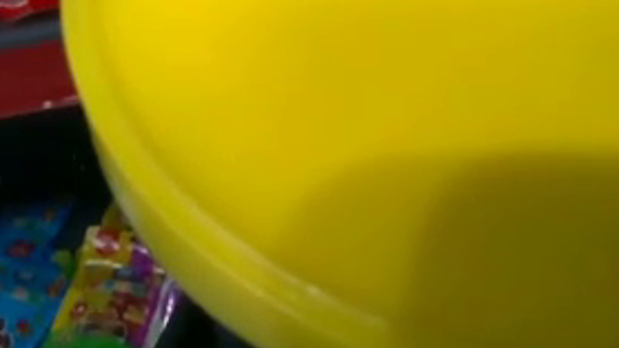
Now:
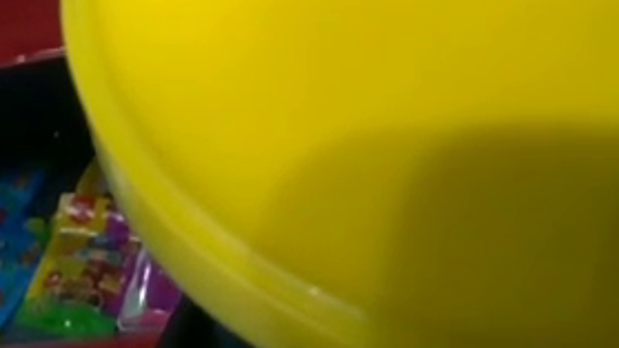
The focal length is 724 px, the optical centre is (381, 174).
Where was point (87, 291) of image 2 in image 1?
[112, 322]
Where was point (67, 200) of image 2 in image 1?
[93, 233]
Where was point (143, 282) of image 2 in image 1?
[166, 313]
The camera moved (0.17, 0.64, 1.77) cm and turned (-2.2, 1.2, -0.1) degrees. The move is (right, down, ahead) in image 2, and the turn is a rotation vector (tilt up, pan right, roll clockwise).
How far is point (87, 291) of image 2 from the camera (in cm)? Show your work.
In image 1: (112, 322)
Lens distortion: small
With the camera's turn undone = (112, 322) rotated by (2.2, -1.2, 0.1) degrees = (96, 294)
Disparity in x = 96 - 87 = 9 px, too small to triangulate
Estimated depth ≈ 73.4 cm
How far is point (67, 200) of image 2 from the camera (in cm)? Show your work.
In image 1: (93, 233)
Lens distortion: small
With the camera's turn undone = (93, 233) rotated by (2.2, -1.2, 0.1) degrees = (76, 205)
Disparity in x = 76 - 67 = 9 px, too small to triangulate
Estimated depth ≈ 81.1 cm
